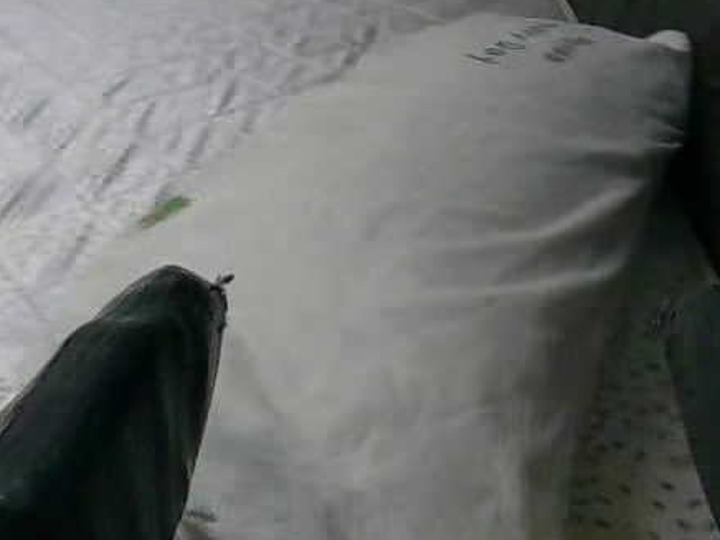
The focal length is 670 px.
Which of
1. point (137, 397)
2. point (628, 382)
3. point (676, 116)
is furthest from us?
point (676, 116)

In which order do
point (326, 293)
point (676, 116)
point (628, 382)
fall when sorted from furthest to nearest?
1. point (676, 116)
2. point (628, 382)
3. point (326, 293)

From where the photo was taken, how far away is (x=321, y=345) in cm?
33.3

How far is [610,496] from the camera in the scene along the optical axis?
0.412 metres

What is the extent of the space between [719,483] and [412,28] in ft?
3.455

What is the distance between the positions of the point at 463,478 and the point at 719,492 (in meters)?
0.212

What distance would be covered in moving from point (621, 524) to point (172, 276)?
0.387 meters

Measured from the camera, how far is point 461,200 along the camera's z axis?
0.395 meters

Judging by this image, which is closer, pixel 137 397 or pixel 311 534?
pixel 137 397

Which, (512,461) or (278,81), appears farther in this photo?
(278,81)

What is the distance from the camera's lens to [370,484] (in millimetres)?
293

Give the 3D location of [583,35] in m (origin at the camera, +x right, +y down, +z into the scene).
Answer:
(0.200, -0.209, 0.588)

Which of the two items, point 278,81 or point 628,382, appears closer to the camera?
point 628,382

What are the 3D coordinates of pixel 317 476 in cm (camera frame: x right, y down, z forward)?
(-1.9, 9.5, 30.8)

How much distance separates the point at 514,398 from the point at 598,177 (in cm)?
20.6

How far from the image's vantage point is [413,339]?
32.5 centimetres

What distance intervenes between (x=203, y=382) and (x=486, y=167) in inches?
13.76

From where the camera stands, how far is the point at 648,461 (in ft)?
1.407

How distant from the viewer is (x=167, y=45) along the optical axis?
3.255 ft

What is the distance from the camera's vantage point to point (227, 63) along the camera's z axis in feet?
3.103

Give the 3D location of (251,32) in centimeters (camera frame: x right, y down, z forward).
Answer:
(-16.4, -36.4, 103.6)

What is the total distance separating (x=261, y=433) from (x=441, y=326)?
0.338 feet

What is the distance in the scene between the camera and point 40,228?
2.114 ft
